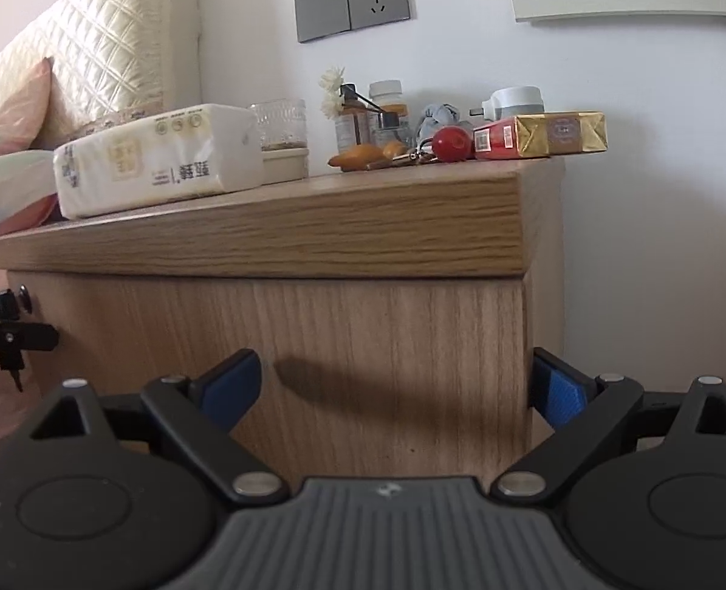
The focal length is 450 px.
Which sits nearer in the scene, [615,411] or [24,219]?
[615,411]

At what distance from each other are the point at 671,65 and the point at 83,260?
0.638m

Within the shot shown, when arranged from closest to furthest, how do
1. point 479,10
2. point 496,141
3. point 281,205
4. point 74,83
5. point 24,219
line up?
1. point 281,205
2. point 496,141
3. point 24,219
4. point 479,10
5. point 74,83

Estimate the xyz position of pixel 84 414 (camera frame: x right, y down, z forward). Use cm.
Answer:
(-5.3, 2.4, 7.3)

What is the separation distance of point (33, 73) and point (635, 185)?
41.06 inches

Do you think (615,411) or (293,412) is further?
(293,412)

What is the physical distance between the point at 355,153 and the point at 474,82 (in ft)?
0.667

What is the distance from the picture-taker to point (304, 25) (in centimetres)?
57.9

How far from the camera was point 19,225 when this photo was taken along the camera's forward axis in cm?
44.6

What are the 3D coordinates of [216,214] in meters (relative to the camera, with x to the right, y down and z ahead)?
(-0.049, -0.026, 0.142)

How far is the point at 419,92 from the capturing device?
21.98 inches

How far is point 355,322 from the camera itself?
0.458 ft

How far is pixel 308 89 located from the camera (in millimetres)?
611

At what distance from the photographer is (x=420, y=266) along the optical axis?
117 mm

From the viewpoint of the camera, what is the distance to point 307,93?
0.614 m

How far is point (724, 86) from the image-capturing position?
39.6cm

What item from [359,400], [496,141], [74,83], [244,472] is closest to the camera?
[244,472]

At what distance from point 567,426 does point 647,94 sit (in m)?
0.567

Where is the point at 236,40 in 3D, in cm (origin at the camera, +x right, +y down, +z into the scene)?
(-21.3, -40.4, 62.7)

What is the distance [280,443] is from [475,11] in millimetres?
563

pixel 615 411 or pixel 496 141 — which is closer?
pixel 615 411

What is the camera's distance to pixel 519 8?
45.7 centimetres

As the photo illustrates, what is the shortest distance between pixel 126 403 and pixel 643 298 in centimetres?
62.3
